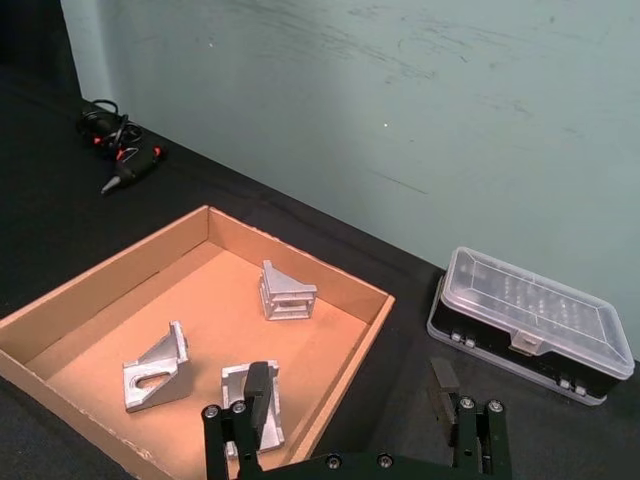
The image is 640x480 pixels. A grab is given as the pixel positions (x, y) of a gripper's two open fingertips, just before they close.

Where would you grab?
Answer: [[154, 328], [189, 410]]

